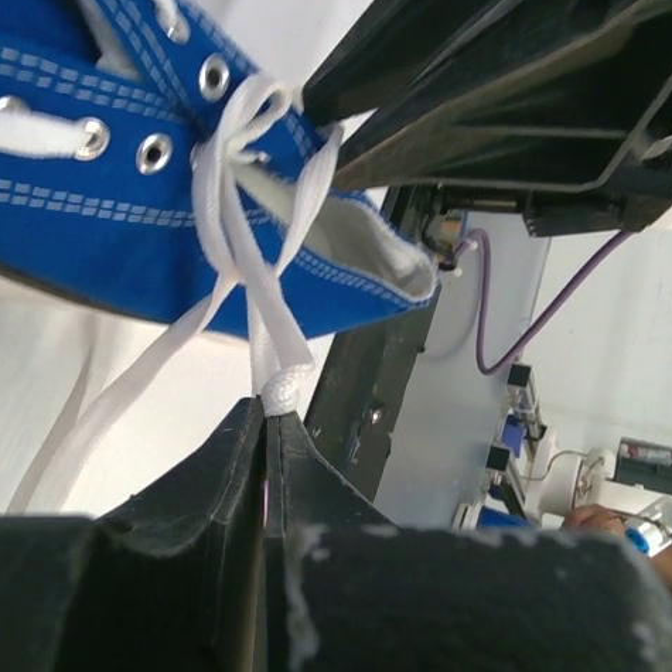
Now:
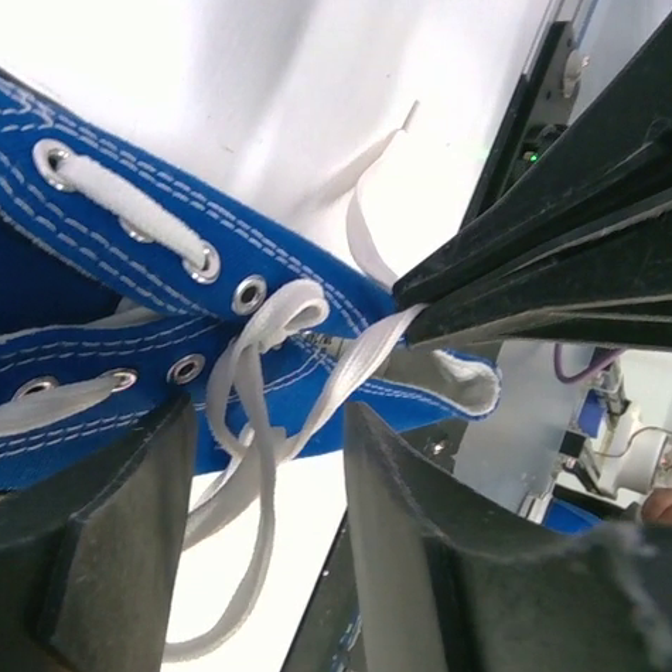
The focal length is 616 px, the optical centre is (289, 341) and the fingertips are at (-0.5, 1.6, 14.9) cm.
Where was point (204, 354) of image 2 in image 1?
[173, 138]
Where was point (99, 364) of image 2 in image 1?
[74, 106]
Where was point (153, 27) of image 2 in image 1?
out of view
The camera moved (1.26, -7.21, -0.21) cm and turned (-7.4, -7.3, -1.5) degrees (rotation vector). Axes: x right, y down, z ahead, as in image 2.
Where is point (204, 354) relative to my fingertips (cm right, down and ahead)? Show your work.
Match in image 1: (173, 138)
Lens distortion: small
Without the rotation = (173, 138) rotated by (7.4, 7.3, 1.5) degrees = (255, 47)
Parallax in y = 47 - 354 = -307 px
Pixels from centre = 47 - 341 = -294 px
Depth = (focal length · move down - pixels from centre · move ahead) / parallax = (616 · (-7.21) - (-294) · (-0.21)) / (-307) = (-4441.36 - 61.74) / (-307) = -4503.1 / (-307) = 14.7 cm
Right of the camera = (x - centre x) · depth / focal length = (204 - 289) · 14.7 / 616 = -2.0 cm
Down from the camera = (y - centre y) · depth / focal length = (354 - 341) · 14.7 / 616 = 0.3 cm
Offset = (right, down, depth) - fingertips = (-2.0, 0.3, 14.7) - (-0.5, 1.6, 14.9) = (-1.5, -1.3, -0.2) cm
Would closing now pinch that exact spot? maybe
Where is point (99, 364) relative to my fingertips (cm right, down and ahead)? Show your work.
Match in image 1: (74, 106)
Lens distortion: small
Without the rotation = (74, 106) rotated by (7.4, 7.3, 1.5) degrees = (156, 15)
Parallax in y = 15 - 364 = -349 px
Pixels from centre = 15 - 341 = -326 px
Depth = (focal length · move down - pixels from centre · move ahead) / parallax = (616 · (-7.21) - (-326) · (-0.21)) / (-349) = (-4441.36 - 68.46) / (-349) = -4509.82 / (-349) = 12.9 cm
Right of the camera = (x - centre x) · depth / focal length = (99 - 289) · 12.9 / 616 = -4.0 cm
Down from the camera = (y - centre y) · depth / focal length = (364 - 341) · 12.9 / 616 = 0.5 cm
Offset = (right, down, depth) - fingertips = (-4.0, 0.5, 12.9) - (-0.5, 1.6, 14.9) = (-3.5, -1.1, -2.0) cm
Would closing now pinch that exact spot? no
